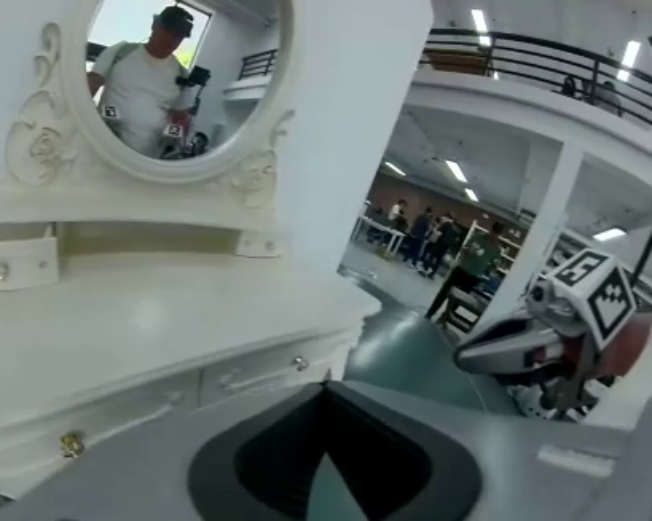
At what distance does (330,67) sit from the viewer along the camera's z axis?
0.670m

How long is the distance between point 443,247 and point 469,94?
11.926 ft

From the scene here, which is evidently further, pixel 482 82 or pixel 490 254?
pixel 490 254

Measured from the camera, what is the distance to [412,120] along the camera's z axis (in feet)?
11.716

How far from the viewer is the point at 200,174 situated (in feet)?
1.776

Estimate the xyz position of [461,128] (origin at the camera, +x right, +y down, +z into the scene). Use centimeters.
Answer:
(199.5, -195.2, 307.2)

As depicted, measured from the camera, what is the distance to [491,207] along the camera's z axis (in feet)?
15.841

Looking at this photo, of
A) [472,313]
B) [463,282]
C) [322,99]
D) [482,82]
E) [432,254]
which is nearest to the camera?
[322,99]

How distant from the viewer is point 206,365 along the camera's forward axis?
31.9 centimetres

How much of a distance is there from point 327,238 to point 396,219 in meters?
5.040

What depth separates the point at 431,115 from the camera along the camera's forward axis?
10.418ft

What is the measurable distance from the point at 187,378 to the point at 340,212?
0.928 metres

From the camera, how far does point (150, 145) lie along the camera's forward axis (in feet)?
1.476

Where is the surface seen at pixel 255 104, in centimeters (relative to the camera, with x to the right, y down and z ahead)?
(-19.2, -44.3, 59.8)

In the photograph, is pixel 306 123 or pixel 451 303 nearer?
pixel 306 123

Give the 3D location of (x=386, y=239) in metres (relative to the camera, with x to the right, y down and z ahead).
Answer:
(1.494, -0.517, 5.859)

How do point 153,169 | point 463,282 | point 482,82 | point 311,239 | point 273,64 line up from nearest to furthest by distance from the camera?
point 153,169, point 273,64, point 311,239, point 482,82, point 463,282

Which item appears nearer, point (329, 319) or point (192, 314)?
point (192, 314)

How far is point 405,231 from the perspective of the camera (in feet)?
18.782

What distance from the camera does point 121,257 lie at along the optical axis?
1.300 feet

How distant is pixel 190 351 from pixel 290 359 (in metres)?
0.230

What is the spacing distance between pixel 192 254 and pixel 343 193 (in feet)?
2.341

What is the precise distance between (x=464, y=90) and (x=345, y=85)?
2.677 metres
